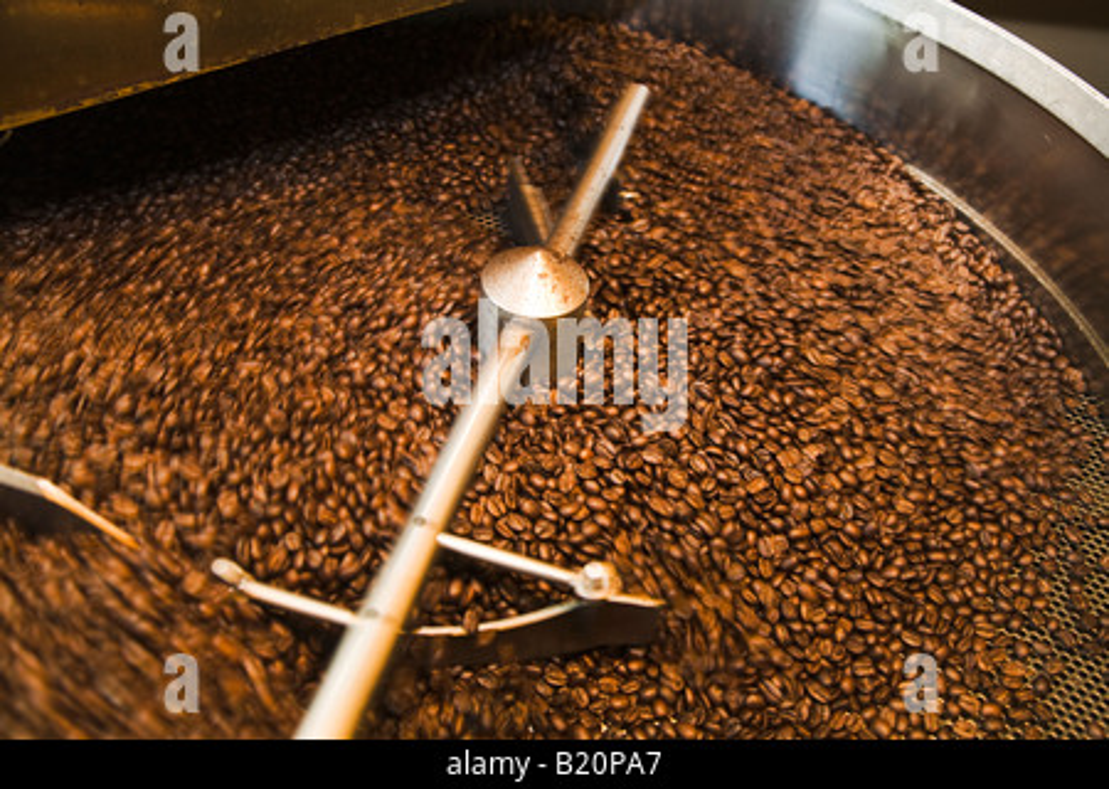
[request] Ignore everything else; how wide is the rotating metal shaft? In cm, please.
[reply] My estimate is 1.9 cm.
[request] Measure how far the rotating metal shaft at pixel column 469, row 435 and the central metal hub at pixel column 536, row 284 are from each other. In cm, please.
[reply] About 14.7 cm.
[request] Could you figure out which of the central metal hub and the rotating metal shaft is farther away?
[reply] Farther: the central metal hub
